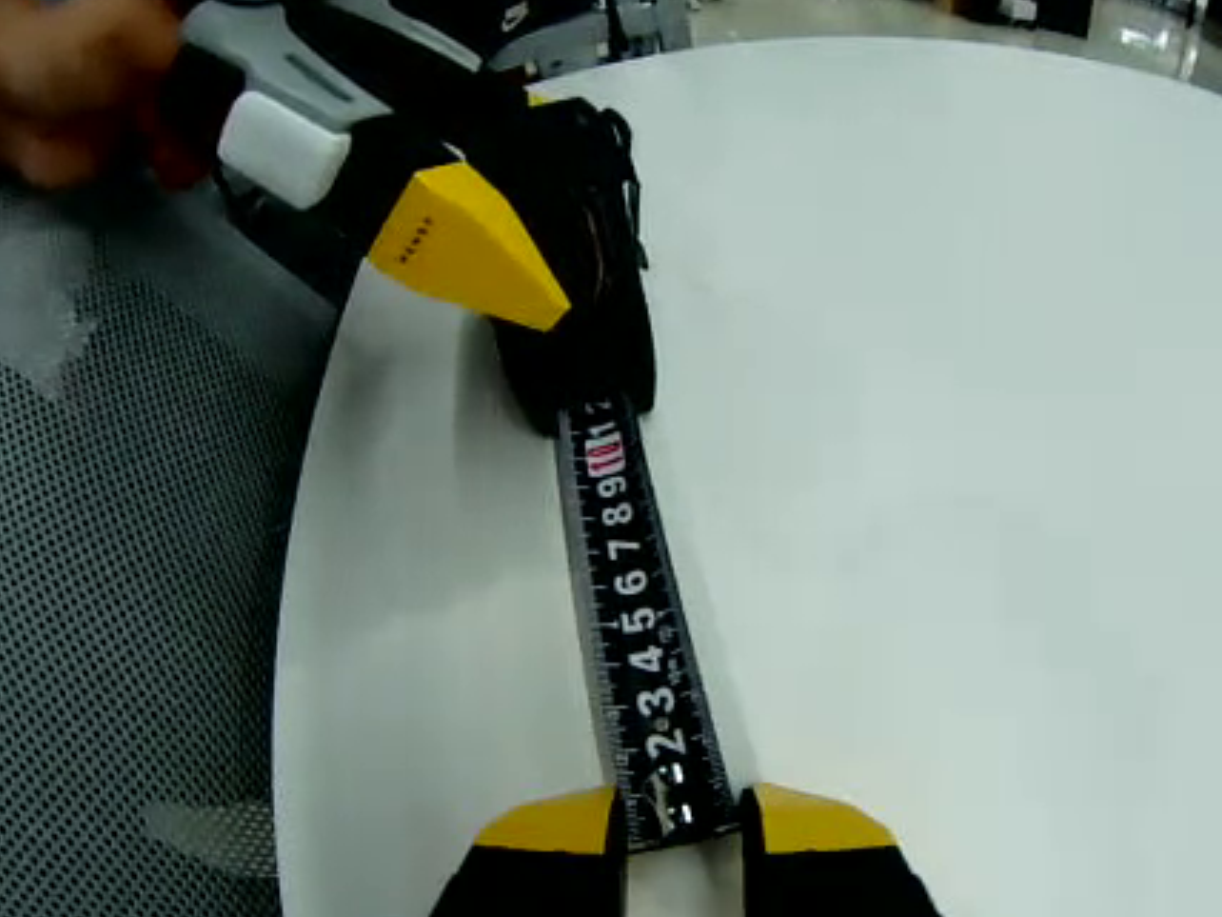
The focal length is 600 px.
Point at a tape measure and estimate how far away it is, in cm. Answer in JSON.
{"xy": [658, 741], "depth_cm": 12.0}
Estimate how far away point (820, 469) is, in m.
0.171
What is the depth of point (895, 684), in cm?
13.6
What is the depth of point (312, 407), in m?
0.238
